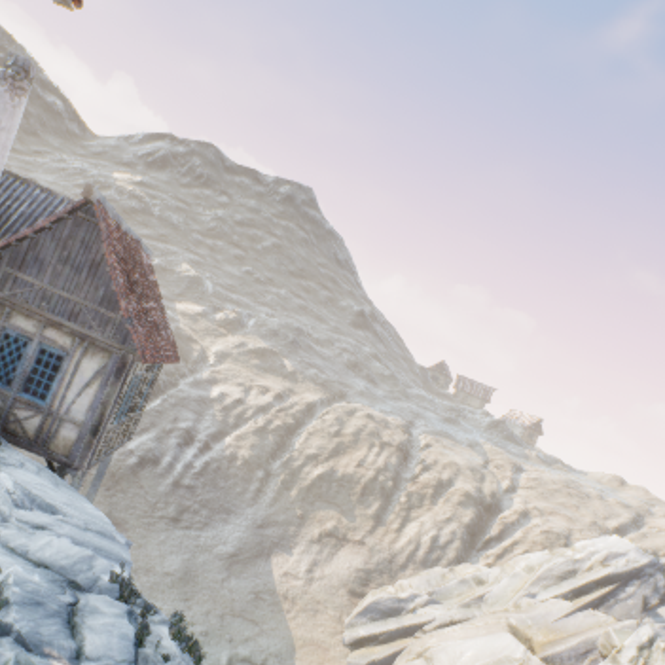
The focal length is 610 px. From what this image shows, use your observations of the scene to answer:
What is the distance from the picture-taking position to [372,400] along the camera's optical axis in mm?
66967

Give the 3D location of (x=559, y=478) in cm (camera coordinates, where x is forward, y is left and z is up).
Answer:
(6059, -2191, -1463)

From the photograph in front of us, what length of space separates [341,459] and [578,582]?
20370mm

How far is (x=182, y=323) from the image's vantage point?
6130 cm

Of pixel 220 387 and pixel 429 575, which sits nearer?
pixel 429 575

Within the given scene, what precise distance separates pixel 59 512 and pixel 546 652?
1011 inches

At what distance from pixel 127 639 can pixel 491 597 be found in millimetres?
31570

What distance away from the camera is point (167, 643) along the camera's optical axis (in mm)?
7146

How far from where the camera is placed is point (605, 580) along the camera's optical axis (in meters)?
31.2

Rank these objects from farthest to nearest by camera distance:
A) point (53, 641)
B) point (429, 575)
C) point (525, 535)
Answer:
point (525, 535) → point (429, 575) → point (53, 641)

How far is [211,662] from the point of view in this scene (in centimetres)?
2556

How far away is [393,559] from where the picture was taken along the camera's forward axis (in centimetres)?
3899

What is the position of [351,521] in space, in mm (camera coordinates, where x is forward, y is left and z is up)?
(41489, -1209, -13406)

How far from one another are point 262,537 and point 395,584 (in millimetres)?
8774

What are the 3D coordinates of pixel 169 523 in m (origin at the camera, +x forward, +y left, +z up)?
(34.40, 9.80, -11.54)

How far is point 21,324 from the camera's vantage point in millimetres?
13450

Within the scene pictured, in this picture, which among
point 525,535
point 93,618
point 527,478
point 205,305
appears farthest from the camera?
point 205,305

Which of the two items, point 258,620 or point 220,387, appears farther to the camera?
point 220,387

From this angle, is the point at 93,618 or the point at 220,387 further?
the point at 220,387

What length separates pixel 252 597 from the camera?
103 feet

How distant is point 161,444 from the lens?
40.1 m

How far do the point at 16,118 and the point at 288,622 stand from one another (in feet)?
88.4

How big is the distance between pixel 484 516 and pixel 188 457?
77.6ft
